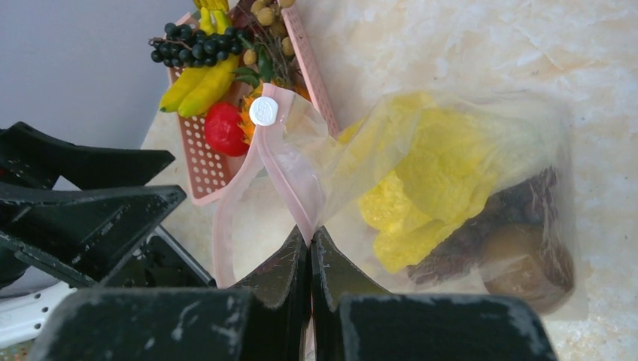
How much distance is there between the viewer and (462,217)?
0.301 m

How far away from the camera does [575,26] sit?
329 millimetres

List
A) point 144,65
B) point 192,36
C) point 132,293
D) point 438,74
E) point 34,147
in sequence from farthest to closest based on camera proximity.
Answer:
point 144,65 > point 192,36 > point 438,74 > point 34,147 > point 132,293

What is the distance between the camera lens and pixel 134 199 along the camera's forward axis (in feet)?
0.706

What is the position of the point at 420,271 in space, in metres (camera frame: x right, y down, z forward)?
(0.109, 0.096, 0.350)

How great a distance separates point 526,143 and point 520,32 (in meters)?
0.130

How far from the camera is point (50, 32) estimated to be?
497mm

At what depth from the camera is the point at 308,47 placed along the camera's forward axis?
1.505ft

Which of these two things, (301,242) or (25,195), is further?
(25,195)

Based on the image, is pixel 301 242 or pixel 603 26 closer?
pixel 301 242

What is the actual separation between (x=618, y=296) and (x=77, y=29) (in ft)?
2.563

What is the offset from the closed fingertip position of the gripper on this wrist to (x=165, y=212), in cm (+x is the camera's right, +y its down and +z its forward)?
(-10.5, 0.1, 8.0)

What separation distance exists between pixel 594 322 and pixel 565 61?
254 millimetres

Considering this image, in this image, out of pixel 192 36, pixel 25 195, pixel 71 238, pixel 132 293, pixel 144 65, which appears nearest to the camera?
pixel 132 293

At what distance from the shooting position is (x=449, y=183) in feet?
0.992

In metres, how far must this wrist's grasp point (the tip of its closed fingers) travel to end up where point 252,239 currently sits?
0.351

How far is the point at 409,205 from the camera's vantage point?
305mm

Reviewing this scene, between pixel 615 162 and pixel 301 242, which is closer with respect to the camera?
pixel 301 242

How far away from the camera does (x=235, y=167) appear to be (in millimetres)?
501

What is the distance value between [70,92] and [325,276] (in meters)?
0.663

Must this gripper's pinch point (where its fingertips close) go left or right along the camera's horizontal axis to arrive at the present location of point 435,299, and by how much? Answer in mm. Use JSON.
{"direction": "right", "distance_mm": 16}

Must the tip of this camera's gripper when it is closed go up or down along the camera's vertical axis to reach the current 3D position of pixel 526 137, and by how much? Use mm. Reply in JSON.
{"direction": "up", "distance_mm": 66}

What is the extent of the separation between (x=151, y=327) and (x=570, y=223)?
14.86 inches

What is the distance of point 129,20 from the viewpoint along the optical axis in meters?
0.568

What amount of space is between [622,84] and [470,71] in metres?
0.136

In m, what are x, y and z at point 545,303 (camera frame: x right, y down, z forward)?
(0.212, 0.113, 0.301)

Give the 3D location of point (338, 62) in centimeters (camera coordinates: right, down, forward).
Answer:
(2.6, -16.7, 45.3)
